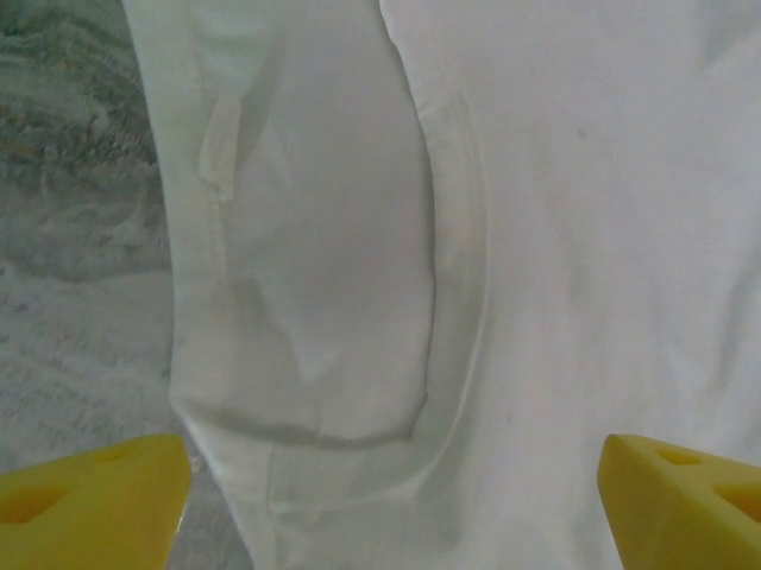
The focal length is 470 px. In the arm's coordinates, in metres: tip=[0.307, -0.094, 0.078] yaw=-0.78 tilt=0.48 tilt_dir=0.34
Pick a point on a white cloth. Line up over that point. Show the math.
White cloth: at (376, 430)
Going straight down, the gripper lands at: (349, 387)
Offset right in the image ≈ 0.009 m
Offset up in the image ≈ -0.016 m
Image right, in the arm's axes = (cos(yaw), sin(yaw)) = (cos(-0.78), sin(-0.78)) = (0.711, -0.703)
Image up, in the arm's axes = (-sin(yaw), cos(yaw)) = (0.703, 0.711)
Move = offset right × image right + offset up × image up = 0.009 × (0.711, -0.703) + (-0.016) × (0.703, 0.711) = (-0.005, -0.018) m
Goal = tip + move = (0.307, -0.094) + (-0.005, -0.018) = (0.302, -0.112) m
Length of the move = √((-0.005)² + (-0.018)²) = 0.019 m
Lined up already (within 0.02 m)? 0.019 < 0.02, so yes
